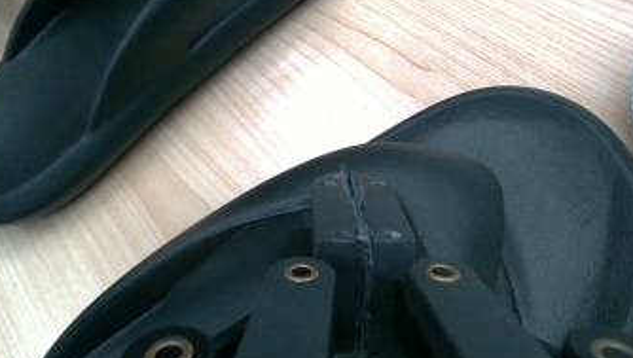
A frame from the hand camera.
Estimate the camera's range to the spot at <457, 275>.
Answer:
about 7.1 cm
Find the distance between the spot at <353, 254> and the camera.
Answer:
about 7.8 cm
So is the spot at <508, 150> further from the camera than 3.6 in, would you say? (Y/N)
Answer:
Y
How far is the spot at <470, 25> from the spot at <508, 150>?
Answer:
about 8.6 cm
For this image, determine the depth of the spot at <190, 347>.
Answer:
about 5.7 cm
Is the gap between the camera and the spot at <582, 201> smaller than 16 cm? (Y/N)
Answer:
Y
